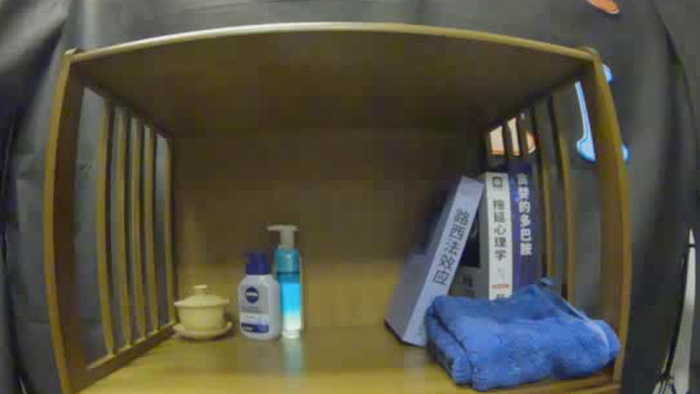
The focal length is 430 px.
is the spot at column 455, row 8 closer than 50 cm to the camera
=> No.
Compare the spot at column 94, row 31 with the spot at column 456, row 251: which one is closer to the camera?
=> The spot at column 456, row 251, I think.
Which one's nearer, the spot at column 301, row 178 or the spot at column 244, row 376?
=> The spot at column 244, row 376.
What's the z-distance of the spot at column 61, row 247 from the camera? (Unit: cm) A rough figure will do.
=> Depth: 33 cm.
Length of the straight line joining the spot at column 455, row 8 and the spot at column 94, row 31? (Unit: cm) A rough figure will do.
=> Approximately 79 cm.
